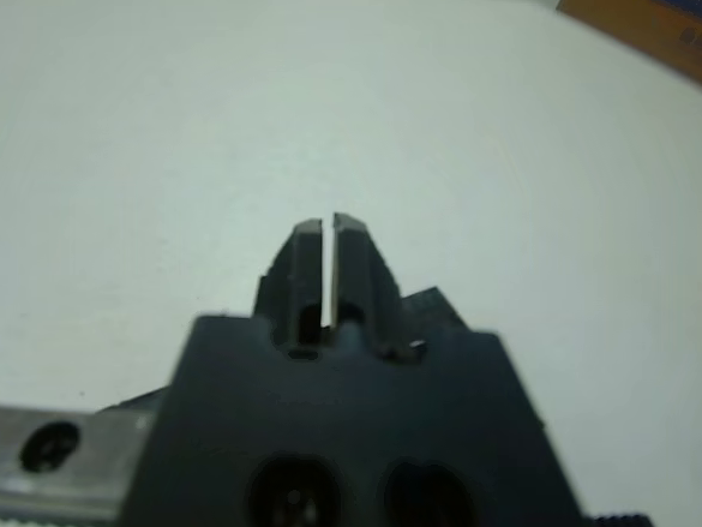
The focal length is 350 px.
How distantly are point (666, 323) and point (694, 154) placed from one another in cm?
20.5

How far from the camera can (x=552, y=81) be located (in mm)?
315

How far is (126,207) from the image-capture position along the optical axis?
13.4 centimetres

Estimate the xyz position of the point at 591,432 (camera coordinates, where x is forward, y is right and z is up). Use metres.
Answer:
(0.123, 0.080, -0.056)

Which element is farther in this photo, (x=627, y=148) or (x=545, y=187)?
(x=627, y=148)

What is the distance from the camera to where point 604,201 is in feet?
0.690

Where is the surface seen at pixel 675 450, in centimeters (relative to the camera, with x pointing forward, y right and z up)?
(12.5, 11.1, -6.4)

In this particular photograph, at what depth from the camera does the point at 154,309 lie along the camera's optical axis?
0.112m

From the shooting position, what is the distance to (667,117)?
0.317m

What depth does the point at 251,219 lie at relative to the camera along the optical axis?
0.145 m

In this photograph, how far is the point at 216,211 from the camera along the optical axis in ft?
0.469

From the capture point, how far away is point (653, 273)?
0.597ft

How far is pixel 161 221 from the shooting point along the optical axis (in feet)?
0.438

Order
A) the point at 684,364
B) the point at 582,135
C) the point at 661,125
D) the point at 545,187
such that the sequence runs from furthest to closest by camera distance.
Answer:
1. the point at 661,125
2. the point at 582,135
3. the point at 545,187
4. the point at 684,364

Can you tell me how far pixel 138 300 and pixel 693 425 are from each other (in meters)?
0.202

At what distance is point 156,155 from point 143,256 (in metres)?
0.059

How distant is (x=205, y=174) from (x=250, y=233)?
4.1 cm

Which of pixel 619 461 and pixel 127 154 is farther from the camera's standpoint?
pixel 127 154

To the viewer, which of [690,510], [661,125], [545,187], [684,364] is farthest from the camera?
[661,125]

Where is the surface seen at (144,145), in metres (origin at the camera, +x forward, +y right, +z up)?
(0.158, -0.096, 0.055)

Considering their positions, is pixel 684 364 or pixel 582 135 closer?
pixel 684 364

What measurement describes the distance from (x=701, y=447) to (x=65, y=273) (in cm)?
23.0

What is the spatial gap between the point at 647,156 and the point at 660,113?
106 mm
